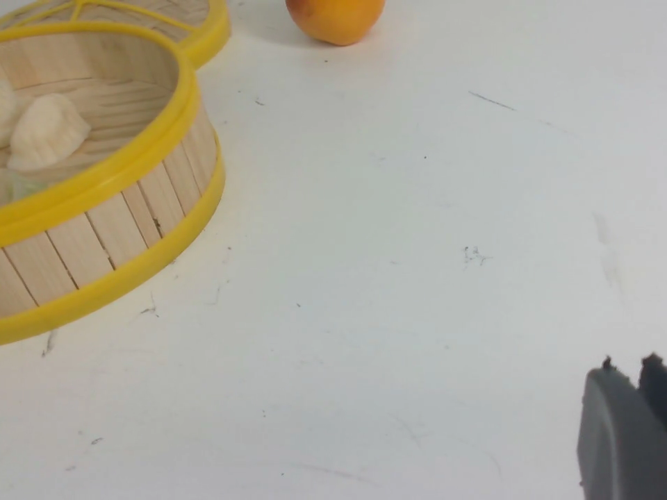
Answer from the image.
State how much farther from the camera the dumplings at (x=46, y=130) is than the steamer at (x=62, y=244). Give it in inches. No need to be exact. Just the number.
3
Is pixel (x=452, y=113) out past 35 in from the camera? (yes/no)
No
How far is the dumplings at (x=46, y=130) to pixel (x=69, y=80) (inches)? No need to be exact. Just the number.
4
depth from camera for pixel (x=152, y=254)
Give it in inches. No need to be exact. Just the number.
13
From where this photo was taken, how far away is pixel (x=262, y=29) (inches)? No need to be exact. Just the number.
22
How much farther into the scene does pixel (x=69, y=80) lie than pixel (x=663, y=467) (inches)? No need to be exact. Just the number.
14
Depth estimate for pixel (x=501, y=320), please. Give it in inches. No need to be exact. Just the number.
11
